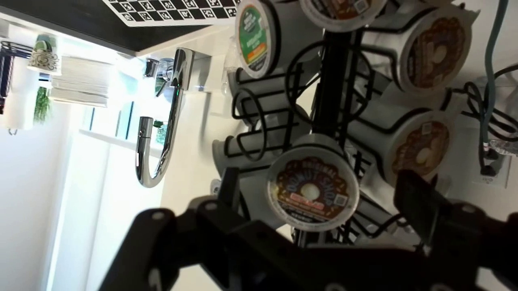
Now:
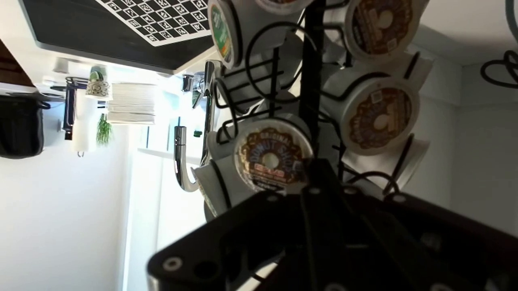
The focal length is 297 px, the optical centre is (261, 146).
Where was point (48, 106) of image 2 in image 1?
out of view
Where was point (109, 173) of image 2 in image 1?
[42, 153]
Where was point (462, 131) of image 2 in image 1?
hidden
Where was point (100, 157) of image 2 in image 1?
[35, 136]
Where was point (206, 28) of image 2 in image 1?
[194, 16]
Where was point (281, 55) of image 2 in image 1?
[306, 69]
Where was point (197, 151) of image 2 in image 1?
[156, 142]
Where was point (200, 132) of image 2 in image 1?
[161, 123]
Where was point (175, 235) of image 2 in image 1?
[117, 226]
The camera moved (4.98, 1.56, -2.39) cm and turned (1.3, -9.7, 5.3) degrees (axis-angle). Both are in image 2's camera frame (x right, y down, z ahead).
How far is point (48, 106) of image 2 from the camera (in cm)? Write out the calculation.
Match in image 1: out of view, so can't triangulate
Estimated depth ≈ 238.9 cm
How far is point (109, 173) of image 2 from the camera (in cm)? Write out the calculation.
Match in image 1: (42, 153)
Lens distortion: small
With the camera's turn undone = (42, 153) rotated by (-1.3, 9.7, -5.3) degrees = (113, 175)
Parallax in x = 113 − 109 = 4 px, too small to triangulate
Estimated depth ≈ 271.6 cm
